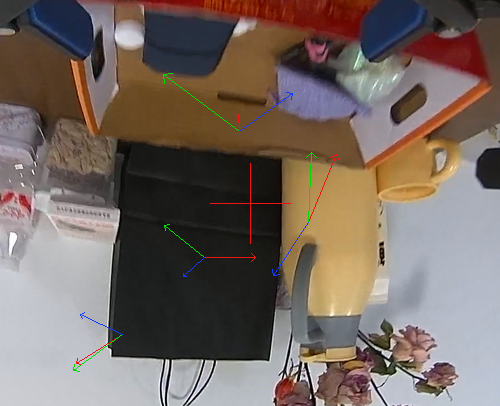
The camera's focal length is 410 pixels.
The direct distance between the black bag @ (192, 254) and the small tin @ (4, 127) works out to 32.7cm.
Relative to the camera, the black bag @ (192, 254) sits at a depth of 59.5cm.
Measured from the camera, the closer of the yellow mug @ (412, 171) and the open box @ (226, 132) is the open box.
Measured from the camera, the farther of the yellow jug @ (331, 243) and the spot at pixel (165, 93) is the yellow jug @ (331, 243).
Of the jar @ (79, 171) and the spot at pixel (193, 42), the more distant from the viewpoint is the jar @ (79, 171).
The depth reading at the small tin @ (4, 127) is 48.9cm.
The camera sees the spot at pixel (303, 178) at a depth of 55.8cm.
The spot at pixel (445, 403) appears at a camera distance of 86.7cm.
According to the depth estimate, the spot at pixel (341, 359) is 51.2cm from the camera.
